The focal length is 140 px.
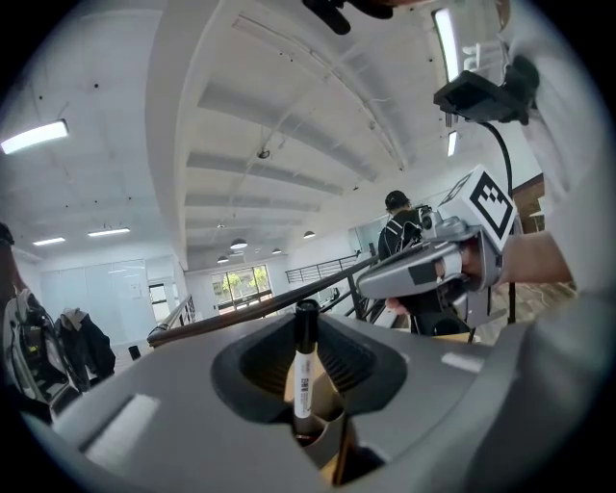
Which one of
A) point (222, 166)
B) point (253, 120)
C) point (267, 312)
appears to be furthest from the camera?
point (222, 166)

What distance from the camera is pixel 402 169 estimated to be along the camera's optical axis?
407.9cm

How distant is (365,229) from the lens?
19.129 ft

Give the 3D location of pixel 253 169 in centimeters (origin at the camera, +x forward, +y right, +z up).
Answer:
(309.7, -126.0, 183.3)

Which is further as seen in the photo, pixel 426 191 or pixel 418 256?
pixel 426 191

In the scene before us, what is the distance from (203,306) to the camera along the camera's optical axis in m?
5.160

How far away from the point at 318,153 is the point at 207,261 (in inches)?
232.17

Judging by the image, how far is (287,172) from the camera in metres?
3.708

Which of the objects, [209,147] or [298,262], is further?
[298,262]

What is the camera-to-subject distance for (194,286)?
16.726 ft

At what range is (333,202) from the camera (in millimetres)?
5797

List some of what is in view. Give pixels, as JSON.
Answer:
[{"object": "holder", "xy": [331, 453]}, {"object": "pen", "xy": [302, 371]}]

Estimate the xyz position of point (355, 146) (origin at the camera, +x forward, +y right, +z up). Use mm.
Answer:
(3121, 1226, 2520)

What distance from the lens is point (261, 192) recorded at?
419.4cm

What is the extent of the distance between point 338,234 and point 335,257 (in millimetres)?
950

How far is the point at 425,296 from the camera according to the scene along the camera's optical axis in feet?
0.417

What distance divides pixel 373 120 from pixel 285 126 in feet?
5.153

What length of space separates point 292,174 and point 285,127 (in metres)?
1.754
